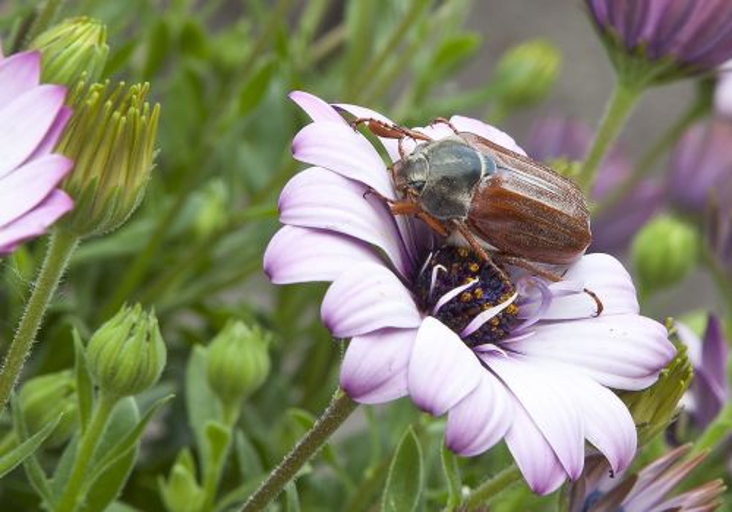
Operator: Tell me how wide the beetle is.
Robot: 0.012m
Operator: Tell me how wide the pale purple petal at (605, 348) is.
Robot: 0.008m
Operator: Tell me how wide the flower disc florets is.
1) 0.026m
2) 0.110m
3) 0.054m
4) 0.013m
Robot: 4) 0.013m
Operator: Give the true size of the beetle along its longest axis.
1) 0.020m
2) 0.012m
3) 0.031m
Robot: 3) 0.031m
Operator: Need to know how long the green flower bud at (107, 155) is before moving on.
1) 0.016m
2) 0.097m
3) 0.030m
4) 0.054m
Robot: 1) 0.016m
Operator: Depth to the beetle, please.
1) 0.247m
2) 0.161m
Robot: 1) 0.247m
